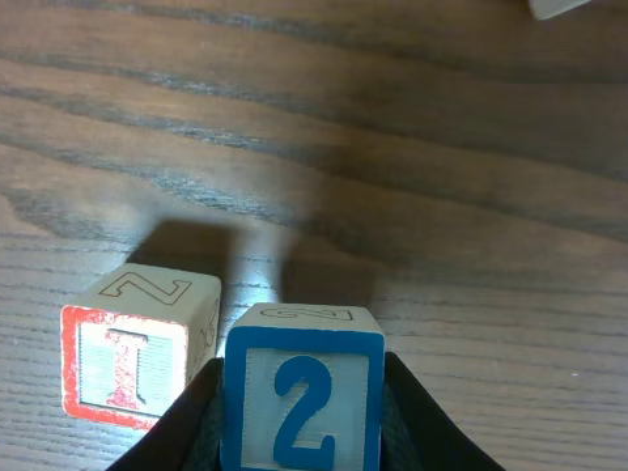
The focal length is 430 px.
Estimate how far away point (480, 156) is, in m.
0.11
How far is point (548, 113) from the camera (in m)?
0.10
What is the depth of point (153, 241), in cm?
12.2
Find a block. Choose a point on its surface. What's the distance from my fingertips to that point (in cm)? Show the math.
Where the fingertips would meet: pixel (293, 389), depth: about 9.5 cm
Block: pixel (305, 351), depth: about 7.8 cm
Forward = object depth - fingertip depth = 7.8 - 9.5 = -1.7 cm
Right of the fingertips: about 0.2 cm
Down from the fingertips: about -1.3 cm
Total distance = sqrt(forward^2 + right^2 + down^2) = sqrt((-1.7)^2 + 0.2^2 + (-1.3)^2) = 2.1 cm
